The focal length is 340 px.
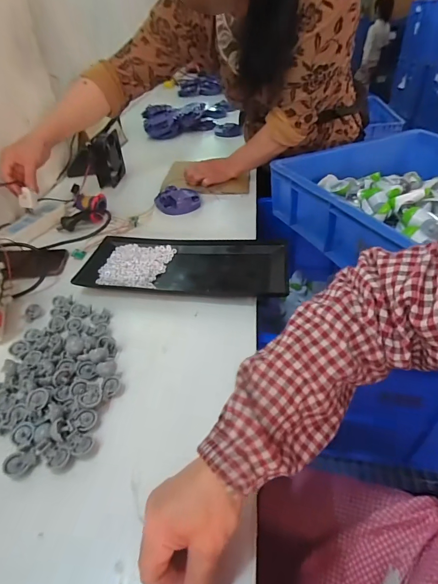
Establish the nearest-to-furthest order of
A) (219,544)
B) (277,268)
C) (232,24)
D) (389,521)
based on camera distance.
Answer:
1. (219,544)
2. (389,521)
3. (277,268)
4. (232,24)

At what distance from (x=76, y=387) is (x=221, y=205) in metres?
0.522

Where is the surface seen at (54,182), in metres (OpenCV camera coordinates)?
(-0.446, -0.297, 0.927)

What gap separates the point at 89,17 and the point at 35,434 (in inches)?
53.51

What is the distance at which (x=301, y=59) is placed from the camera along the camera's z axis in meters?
0.631

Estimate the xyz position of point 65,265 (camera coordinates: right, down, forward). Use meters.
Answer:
(-0.286, -0.050, 0.638)

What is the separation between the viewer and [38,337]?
1.600 feet

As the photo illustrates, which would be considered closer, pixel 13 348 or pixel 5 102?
pixel 13 348

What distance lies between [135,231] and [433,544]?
667 millimetres

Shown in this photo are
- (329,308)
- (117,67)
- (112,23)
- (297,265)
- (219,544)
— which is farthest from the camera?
(112,23)

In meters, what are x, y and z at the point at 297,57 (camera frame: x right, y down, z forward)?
(0.147, -0.437, 0.636)

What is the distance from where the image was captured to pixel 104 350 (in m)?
0.452

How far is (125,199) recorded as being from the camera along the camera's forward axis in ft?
2.986

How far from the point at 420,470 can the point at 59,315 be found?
2.372ft

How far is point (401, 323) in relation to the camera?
28.1 cm

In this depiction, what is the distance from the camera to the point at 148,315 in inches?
20.91

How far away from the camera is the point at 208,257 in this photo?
63.7 cm

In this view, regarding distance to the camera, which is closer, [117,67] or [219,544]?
[219,544]

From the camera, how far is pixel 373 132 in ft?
4.184

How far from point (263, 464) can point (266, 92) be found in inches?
28.94

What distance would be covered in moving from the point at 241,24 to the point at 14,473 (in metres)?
0.779

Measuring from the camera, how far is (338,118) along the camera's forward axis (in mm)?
815

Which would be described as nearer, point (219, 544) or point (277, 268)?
point (219, 544)
